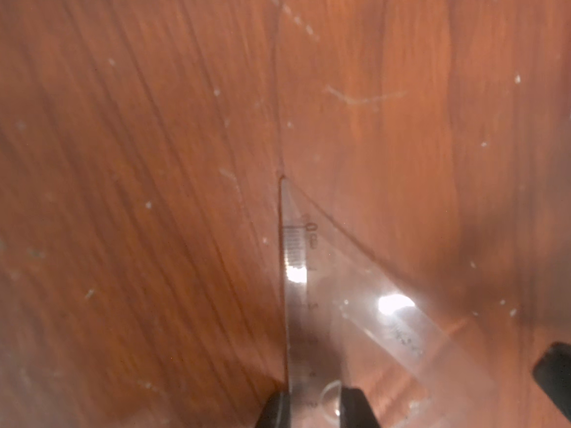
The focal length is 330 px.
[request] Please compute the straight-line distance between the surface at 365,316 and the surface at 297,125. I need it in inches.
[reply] About 2.2 inches.
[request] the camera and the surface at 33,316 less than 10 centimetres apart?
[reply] Yes.
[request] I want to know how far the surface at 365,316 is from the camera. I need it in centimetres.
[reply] About 9.6 centimetres.
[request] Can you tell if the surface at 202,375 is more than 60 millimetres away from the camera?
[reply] Yes.
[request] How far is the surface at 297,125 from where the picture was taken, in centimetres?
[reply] About 7.6 centimetres.
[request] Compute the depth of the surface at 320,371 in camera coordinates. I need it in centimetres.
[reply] About 9.9 centimetres.
